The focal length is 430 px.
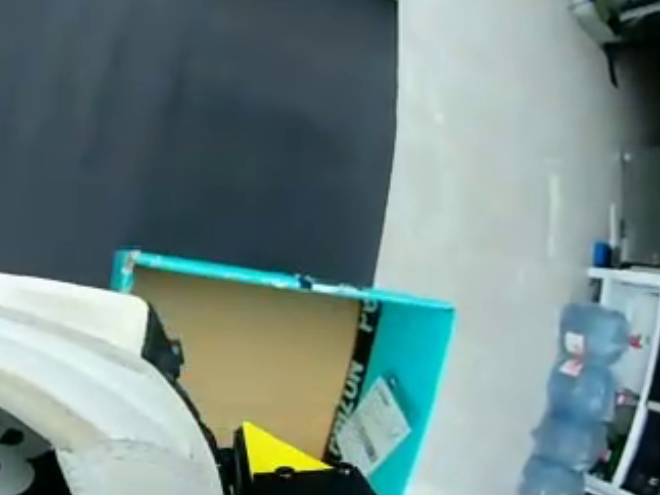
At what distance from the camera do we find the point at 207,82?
0.42m

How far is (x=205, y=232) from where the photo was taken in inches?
16.61

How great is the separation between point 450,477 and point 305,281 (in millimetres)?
1902

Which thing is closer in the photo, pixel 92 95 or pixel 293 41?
pixel 92 95

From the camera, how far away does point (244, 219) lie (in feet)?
1.45

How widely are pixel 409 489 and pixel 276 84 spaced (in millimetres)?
1749

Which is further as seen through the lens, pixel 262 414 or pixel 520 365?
pixel 520 365

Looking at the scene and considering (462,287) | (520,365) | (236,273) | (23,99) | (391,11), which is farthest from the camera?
(520,365)

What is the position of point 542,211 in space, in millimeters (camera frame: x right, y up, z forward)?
(1109, 189, 2034)

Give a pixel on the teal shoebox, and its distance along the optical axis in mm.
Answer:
(270, 340), 454 mm

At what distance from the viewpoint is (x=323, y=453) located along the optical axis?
49.5 cm

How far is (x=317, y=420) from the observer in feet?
1.61

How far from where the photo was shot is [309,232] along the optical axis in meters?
0.48

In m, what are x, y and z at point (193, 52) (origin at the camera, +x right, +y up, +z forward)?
(-0.134, 0.210, 0.411)

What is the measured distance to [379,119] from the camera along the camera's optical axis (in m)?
0.53

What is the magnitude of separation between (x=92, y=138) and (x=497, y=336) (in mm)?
1874

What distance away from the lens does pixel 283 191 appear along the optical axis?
465 mm

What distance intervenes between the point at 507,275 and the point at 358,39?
161.3 cm
